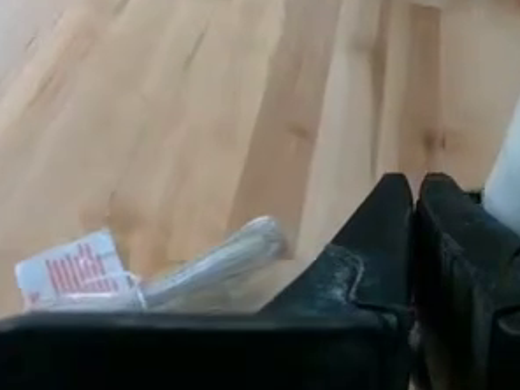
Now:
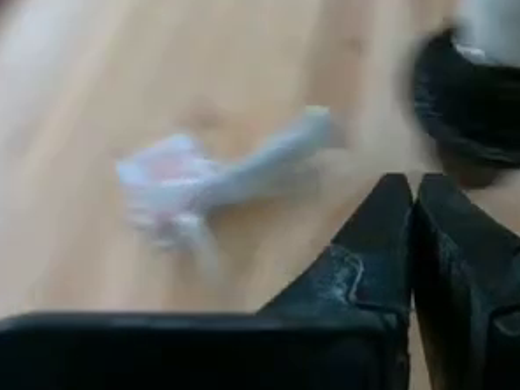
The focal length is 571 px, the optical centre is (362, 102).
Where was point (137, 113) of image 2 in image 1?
[39, 208]
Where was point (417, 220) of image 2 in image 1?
on the gripper
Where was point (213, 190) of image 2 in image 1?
[124, 313]
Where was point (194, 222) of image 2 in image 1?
hidden
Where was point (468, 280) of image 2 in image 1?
on the gripper
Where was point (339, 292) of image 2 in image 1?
on the gripper
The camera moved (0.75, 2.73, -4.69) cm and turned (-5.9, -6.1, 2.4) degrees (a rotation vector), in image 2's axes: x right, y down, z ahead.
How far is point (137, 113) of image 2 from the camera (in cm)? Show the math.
Same point in image 1: (39, 208)
Lens distortion: small
With the camera's turn undone = (39, 208) rotated by (5.9, 6.1, -2.4) degrees = (122, 156)
Shift in y = 156 - 113 = 43 px
Pixels from centre = 156 - 102 = 54 px
Depth = (focal length * move down - pixels from centre * move ahead) / shift = (571 * 2.73 - 54 * (-4.69)) / 43 = (1558.83 - (-253.26)) / 43 = 1812.09 / 43 = 42.1 cm
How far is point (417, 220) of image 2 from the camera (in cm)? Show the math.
Same point in image 1: it moves with the camera, so can't triangulate
Depth by eye ~ 8.7 cm
